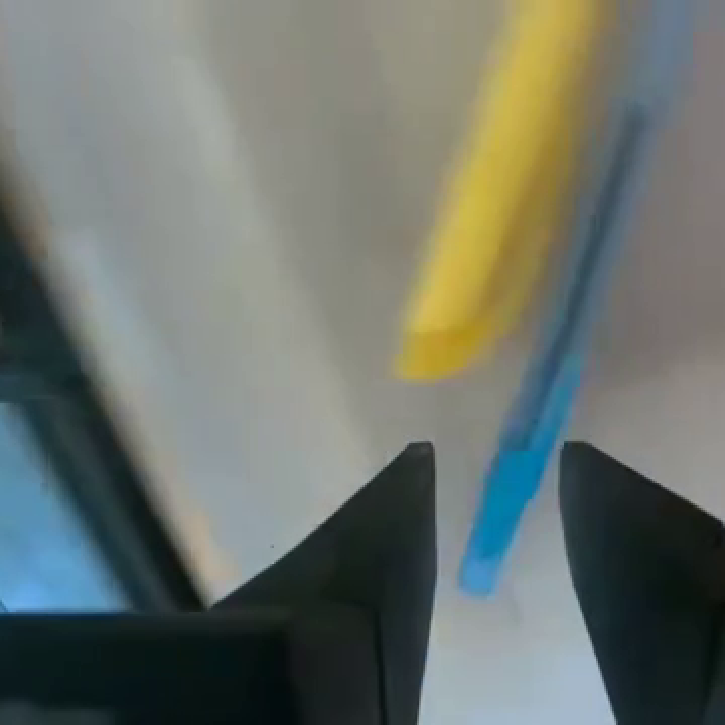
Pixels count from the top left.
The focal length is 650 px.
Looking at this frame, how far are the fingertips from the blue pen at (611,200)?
Around 0.050 meters to the blue pen at (611,200).

